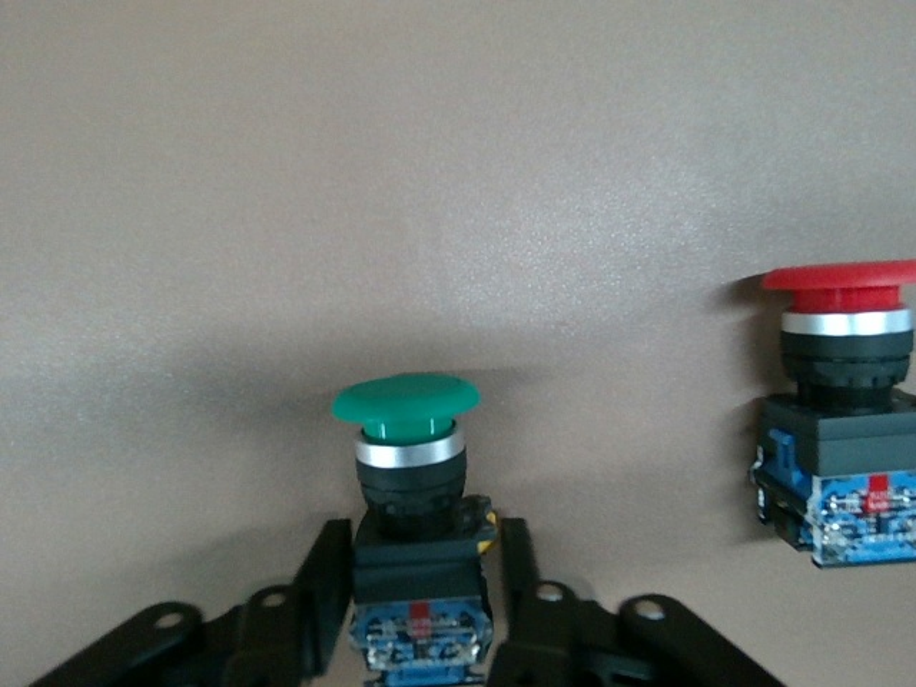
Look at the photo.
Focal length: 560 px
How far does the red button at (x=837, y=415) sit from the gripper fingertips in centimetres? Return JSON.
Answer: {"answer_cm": 11.7}
